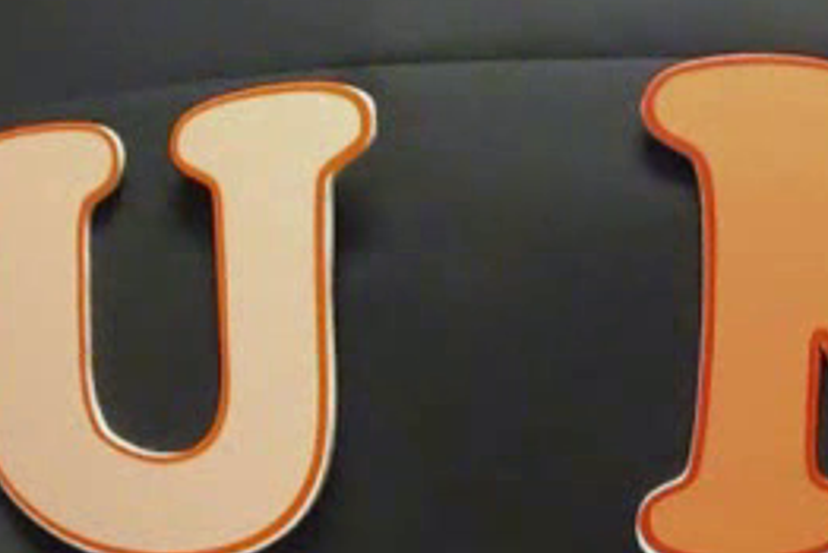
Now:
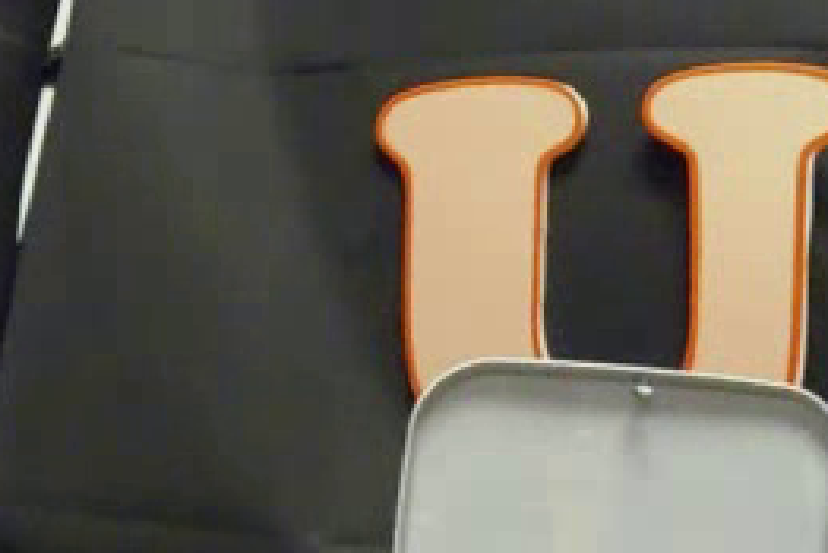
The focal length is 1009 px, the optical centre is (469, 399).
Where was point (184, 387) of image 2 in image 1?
out of view
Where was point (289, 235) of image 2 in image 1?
out of view
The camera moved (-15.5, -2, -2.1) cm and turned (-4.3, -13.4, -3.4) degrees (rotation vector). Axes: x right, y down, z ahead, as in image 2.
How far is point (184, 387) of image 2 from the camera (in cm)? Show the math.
In image 1: out of view, so can't triangulate
Depth by eye ≈ 79.0 cm
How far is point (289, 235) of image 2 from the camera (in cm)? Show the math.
In image 1: out of view, so can't triangulate
Depth by eye ≈ 79.0 cm
